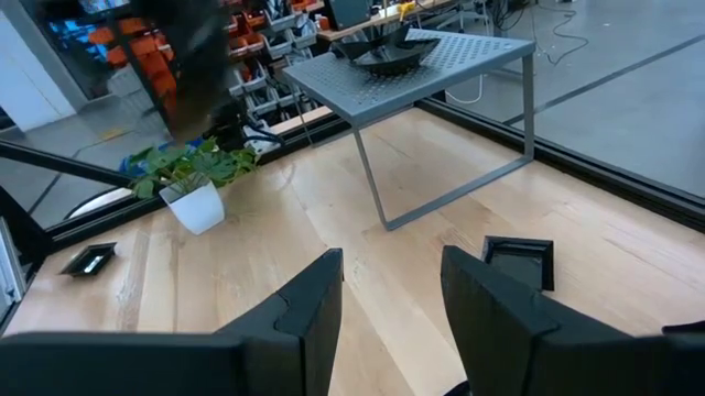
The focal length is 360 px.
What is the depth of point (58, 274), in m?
0.542
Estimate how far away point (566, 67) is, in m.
2.819
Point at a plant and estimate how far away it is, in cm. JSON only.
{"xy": [180, 168], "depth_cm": 49.0}
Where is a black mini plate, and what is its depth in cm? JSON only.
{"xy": [520, 256], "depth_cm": 34.3}
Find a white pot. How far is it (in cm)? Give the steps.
Pixel: (196, 207)
Edge pixels: (175, 214), (216, 191)
Size in pixels = √((216 - 175)² + (214 - 191)²) = 47 px
True size ≈ 6.4 cm
Depth = focal length · true size / size in pixels = 360 · 6.4 / 47 = 49.0 cm
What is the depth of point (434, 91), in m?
0.378
